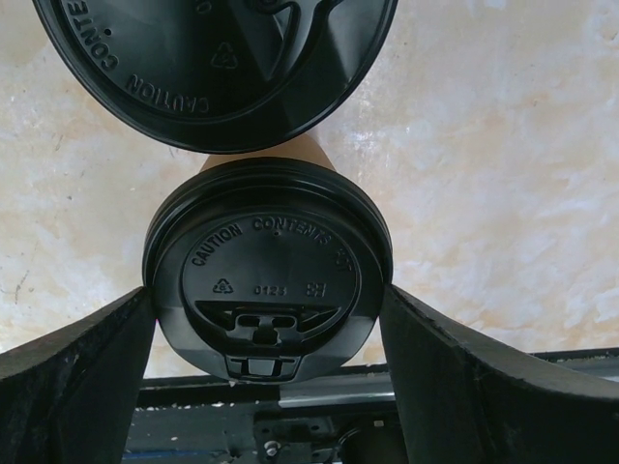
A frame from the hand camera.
the point at (234, 306) camera range (centimetres): 13.9
the point at (168, 142) depth value (centimetres): 11.4
the point at (99, 440) to the point at (133, 50) dist (centimetres): 9.4
